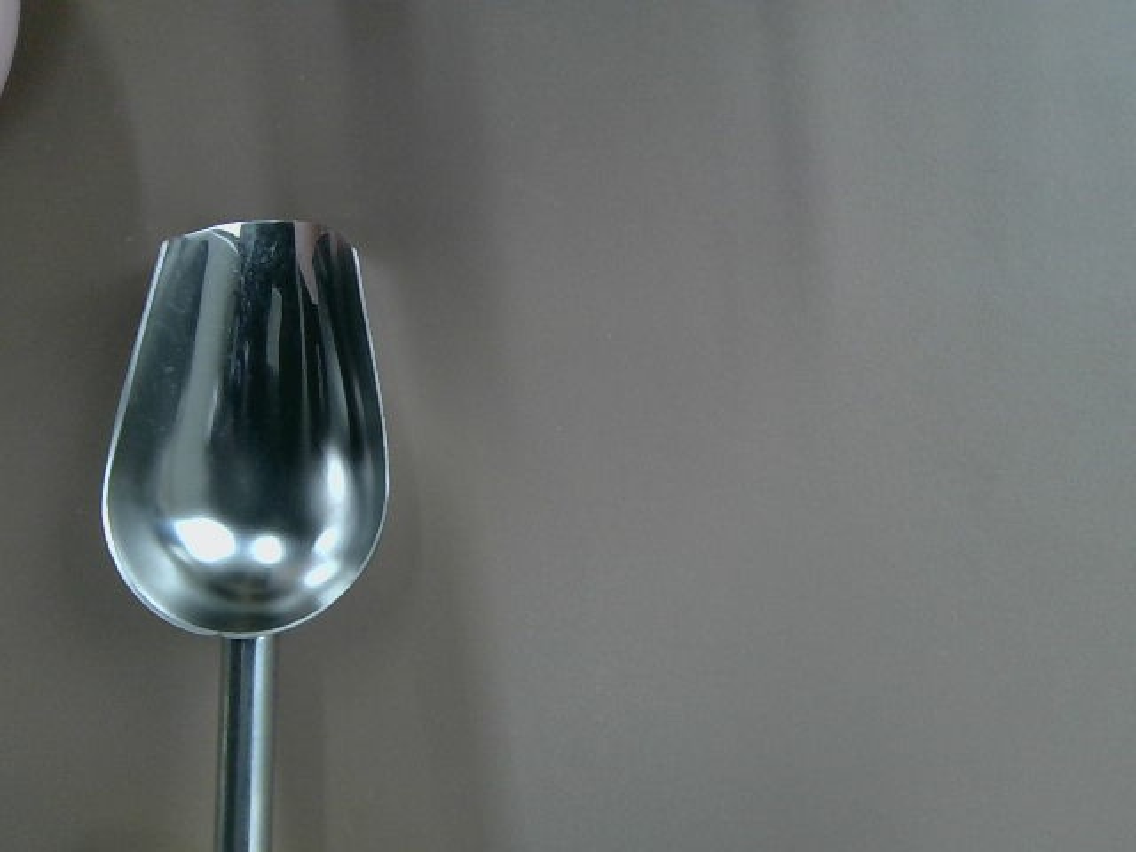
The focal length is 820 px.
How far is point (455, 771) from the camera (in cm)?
32.9
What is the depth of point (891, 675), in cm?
32.1
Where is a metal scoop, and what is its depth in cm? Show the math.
Position in the image: (247, 442)
Opposite edges: (101, 504), (369, 558)
Apparent span = sqrt((369 - 101)^2 + (558 - 504)^2) = 273 px
Physical span ≈ 9.3 cm
Depth = focal length * physical span / apparent span = 820 * 9.3 / 273 = 27.9 cm
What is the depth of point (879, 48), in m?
0.298
